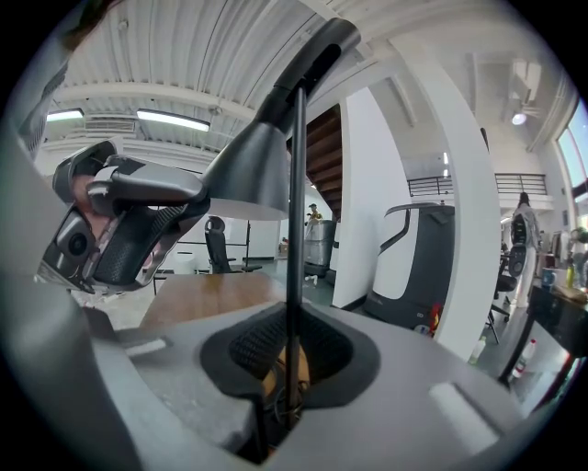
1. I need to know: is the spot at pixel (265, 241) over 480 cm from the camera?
No
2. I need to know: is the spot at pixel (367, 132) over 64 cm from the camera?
Yes
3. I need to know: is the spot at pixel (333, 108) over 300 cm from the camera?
No
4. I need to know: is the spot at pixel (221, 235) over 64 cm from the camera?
Yes
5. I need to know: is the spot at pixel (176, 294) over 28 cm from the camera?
Yes
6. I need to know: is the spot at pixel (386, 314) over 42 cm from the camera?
Yes
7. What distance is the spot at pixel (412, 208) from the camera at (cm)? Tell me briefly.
91 cm from the camera.
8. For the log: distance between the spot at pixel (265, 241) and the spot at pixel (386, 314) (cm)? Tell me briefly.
333 cm or so.
